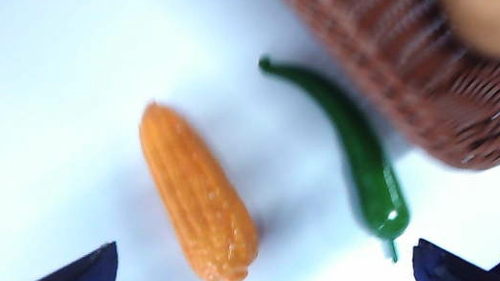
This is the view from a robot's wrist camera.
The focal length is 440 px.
Robot self-check: advance 0.2 meters in gripper direction; still short of the corn at pixel (198, 194)?
No.
what's the side-to-side gap from the fingers to the corn at pixel (198, 194)
(Unit: m)
Left by 0.044 meters.
